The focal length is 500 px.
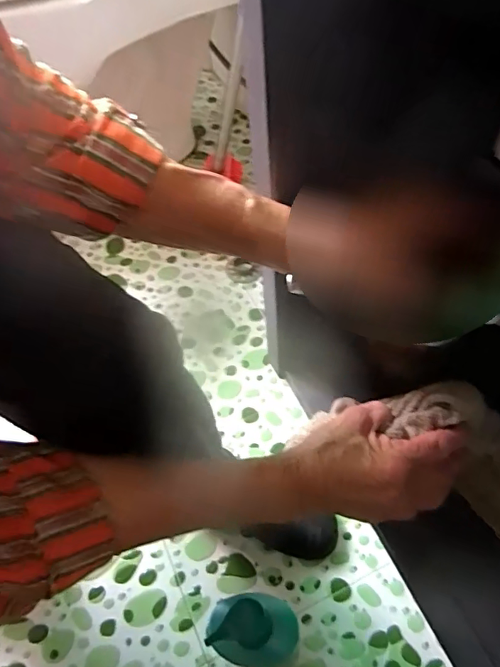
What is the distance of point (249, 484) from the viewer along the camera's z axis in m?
0.334

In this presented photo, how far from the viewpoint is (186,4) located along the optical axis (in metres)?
0.917

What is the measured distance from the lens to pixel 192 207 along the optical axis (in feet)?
1.040

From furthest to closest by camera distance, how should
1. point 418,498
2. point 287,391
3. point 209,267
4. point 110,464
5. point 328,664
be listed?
point 209,267 → point 287,391 → point 328,664 → point 418,498 → point 110,464

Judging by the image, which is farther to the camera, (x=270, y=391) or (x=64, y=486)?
(x=270, y=391)

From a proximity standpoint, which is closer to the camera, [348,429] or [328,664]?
[348,429]

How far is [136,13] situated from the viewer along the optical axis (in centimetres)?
93.6

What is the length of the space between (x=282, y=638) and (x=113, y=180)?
42.3 cm

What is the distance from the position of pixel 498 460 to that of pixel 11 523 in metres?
0.372

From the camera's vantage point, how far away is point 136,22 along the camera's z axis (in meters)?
0.944

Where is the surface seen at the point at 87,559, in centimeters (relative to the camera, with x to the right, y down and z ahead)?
(-9.9, 13.9, 30.0)

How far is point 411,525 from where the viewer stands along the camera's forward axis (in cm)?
39.3

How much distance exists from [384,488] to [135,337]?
0.712 feet

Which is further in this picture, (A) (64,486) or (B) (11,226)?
(B) (11,226)

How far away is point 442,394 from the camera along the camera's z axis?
0.379 meters

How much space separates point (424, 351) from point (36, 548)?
407 mm

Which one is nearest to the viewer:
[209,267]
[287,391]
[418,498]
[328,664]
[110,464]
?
[110,464]

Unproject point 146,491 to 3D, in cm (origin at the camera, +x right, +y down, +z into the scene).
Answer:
(-6.6, 10.2, 31.6)

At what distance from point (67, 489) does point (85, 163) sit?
0.627ft

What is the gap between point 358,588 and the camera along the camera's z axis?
2.081ft

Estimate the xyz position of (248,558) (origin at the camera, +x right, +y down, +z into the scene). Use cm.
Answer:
(-0.1, 31.7, 67.1)

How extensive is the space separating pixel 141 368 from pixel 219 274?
0.642 meters

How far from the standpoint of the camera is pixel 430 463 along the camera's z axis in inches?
13.90
